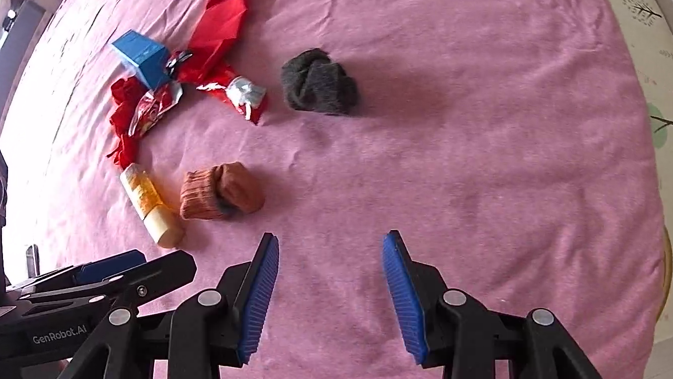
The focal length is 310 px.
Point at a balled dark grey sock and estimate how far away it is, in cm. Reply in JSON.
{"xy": [320, 80], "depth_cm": 24.6}
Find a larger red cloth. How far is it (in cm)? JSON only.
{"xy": [225, 10], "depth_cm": 37.8}
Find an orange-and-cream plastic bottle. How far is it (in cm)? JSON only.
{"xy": [149, 203], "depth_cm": 29.8}
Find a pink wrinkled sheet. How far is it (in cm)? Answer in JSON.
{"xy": [431, 25], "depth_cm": 28.2}
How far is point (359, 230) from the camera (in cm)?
24.5
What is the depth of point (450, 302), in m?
0.075
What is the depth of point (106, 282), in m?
0.102
